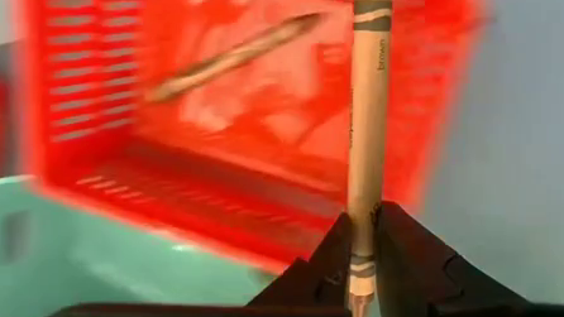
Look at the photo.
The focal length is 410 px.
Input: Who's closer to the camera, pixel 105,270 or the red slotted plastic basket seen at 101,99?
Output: red slotted plastic basket seen at 101,99
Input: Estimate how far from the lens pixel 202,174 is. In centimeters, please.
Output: 20.7
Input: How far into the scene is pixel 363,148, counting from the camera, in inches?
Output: 3.7
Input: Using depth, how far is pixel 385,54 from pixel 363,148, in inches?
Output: 0.8
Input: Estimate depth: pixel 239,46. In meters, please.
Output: 0.187
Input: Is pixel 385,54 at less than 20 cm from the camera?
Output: yes
